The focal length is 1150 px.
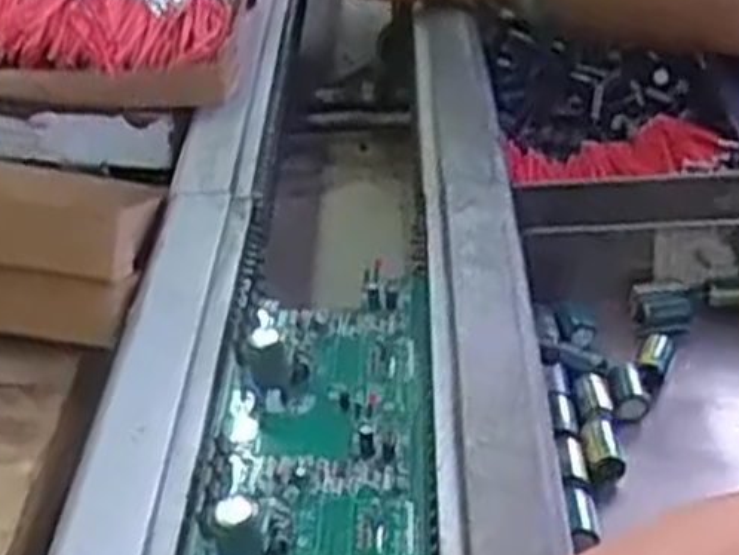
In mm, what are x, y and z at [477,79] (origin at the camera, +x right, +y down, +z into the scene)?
(74, -135, 791)

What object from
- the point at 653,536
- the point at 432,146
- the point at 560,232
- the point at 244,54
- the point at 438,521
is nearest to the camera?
the point at 653,536

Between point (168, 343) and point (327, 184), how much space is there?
14.35 inches

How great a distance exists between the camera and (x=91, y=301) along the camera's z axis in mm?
577

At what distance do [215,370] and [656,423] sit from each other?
22.3 cm

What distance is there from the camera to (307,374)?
54.0 cm

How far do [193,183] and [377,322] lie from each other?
0.176 meters

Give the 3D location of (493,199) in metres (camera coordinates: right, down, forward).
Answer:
(0.070, -0.044, 0.647)

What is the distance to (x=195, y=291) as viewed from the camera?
1.916 feet

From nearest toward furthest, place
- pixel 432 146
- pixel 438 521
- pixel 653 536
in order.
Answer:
1. pixel 653 536
2. pixel 438 521
3. pixel 432 146

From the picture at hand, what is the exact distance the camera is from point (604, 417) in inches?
21.87

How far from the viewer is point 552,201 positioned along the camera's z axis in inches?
26.04

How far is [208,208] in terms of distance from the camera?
655 millimetres

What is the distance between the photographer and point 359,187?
2.893 ft

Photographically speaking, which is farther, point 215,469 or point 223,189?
point 223,189

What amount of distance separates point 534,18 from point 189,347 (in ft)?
1.481

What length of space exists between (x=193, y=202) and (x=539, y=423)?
0.263 meters

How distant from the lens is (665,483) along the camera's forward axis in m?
0.539

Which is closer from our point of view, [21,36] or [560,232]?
[560,232]

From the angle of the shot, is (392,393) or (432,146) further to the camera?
(432,146)

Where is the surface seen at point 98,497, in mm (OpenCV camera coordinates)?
(-108, 88, 458)

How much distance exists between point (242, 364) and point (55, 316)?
0.113 m

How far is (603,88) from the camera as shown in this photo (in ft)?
2.663
